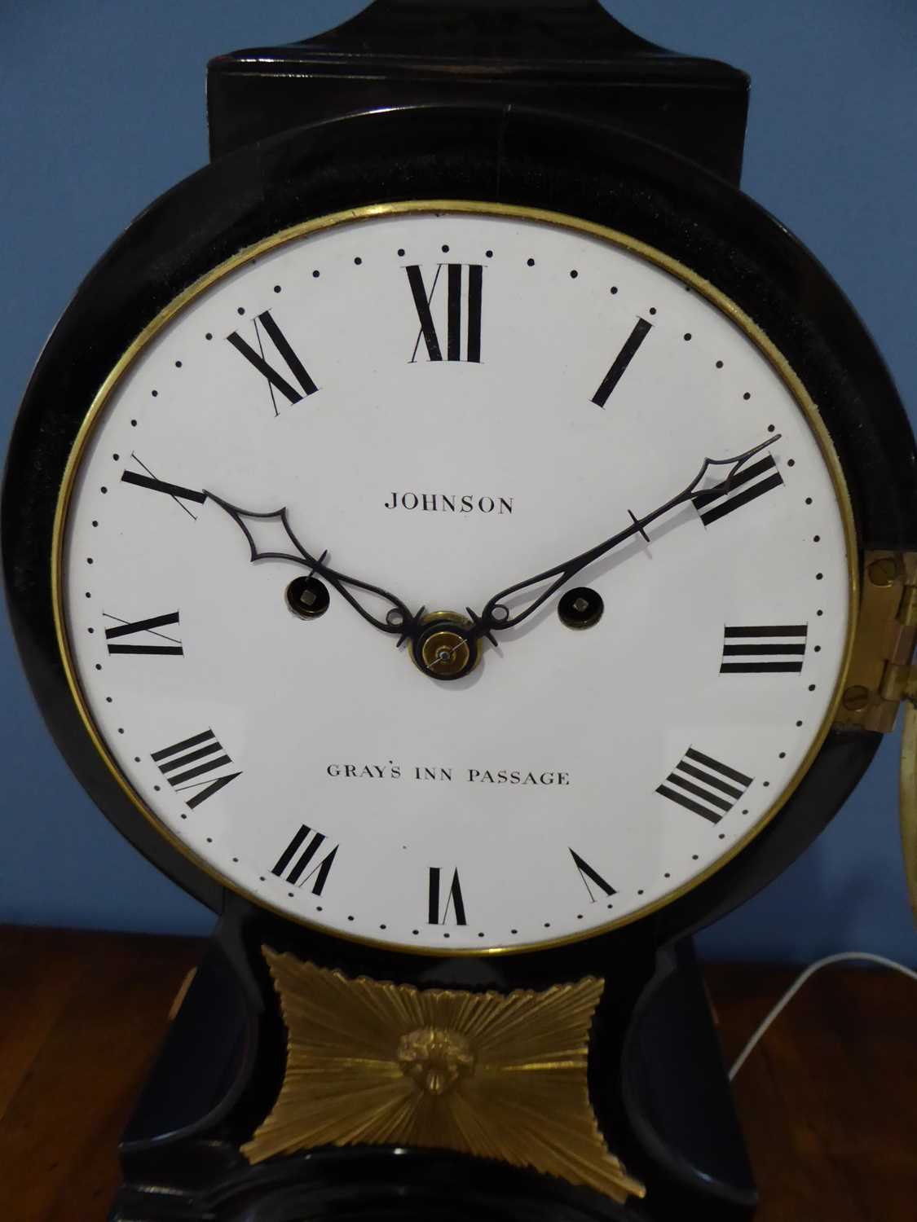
measured depth of the white enamel clock dial at x=450, y=511 - 16.7 in.
the hour hand at x=290, y=549 distance to camera - 16.8 in.
the ornate pierced clock hand at x=586, y=557 distance from viewpoint - 16.7 in.
the brass bezel at x=491, y=212 observed depth - 15.8 in.
the surface at x=425, y=89 compared to the surface at x=112, y=169, nearer - The surface at x=425, y=89.
camera-to-surface at x=68, y=72 distance - 21.9 in.
line length the white enamel clock dial at x=450, y=511 to the surface at x=68, y=72 - 9.4 in.
the hour hand at x=290, y=549 ↔ the ornate pierced clock hand at x=586, y=557 distance - 3.0 in.
